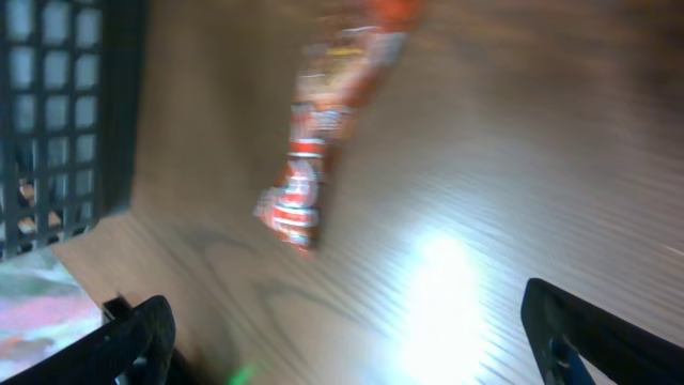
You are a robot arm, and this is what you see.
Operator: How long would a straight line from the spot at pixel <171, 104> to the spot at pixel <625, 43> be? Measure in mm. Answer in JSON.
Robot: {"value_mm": 333}
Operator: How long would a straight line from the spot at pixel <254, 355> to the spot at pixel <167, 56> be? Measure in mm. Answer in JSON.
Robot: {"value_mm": 287}
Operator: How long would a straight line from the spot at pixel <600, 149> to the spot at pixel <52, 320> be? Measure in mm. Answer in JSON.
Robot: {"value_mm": 1067}
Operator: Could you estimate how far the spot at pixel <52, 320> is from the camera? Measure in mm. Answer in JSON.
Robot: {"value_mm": 801}
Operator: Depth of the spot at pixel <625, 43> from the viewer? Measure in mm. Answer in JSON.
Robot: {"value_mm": 142}
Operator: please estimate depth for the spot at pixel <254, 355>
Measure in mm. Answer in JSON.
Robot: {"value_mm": 316}
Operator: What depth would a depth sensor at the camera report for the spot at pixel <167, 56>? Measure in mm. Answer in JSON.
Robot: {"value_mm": 317}
